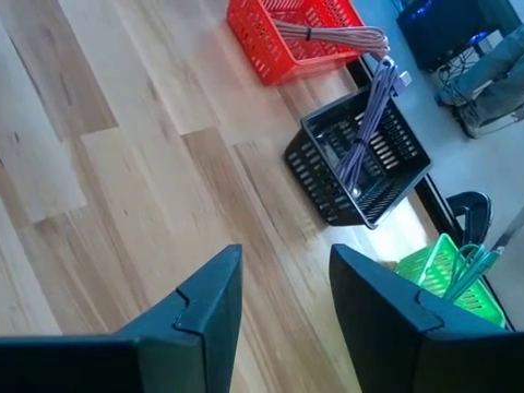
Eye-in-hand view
**Question:** how far left-right is the green basket seen at (x=424, y=268) relative to the hand
Give it in millimetres. Tell me briefly.
**Answer:** My estimate is 141 millimetres right.

**Question:** how far left-right is the black basket seen at (x=397, y=162) relative to the hand
Give it in millimetres. Tell me briefly.
**Answer:** My estimate is 152 millimetres right.

**Question:** how far ahead of the gripper tips is the black basket seen at (x=397, y=162) along its axis
Give it in millimetres. Tell me briefly.
**Answer:** Around 305 millimetres forward.

**Question:** For the gripper to line up with the green basket seen at (x=424, y=268), what vertical move in the tool frame is needed (millimetres)? Tell me briefly.
**Answer:** Moving 119 millimetres down aligns it.

**Question:** What's the approach-axis offset to the green basket seen at (x=424, y=268) from the fingertips (millimetres)? Tell me briefly.
**Answer:** The green basket seen at (x=424, y=268) is 184 millimetres ahead.

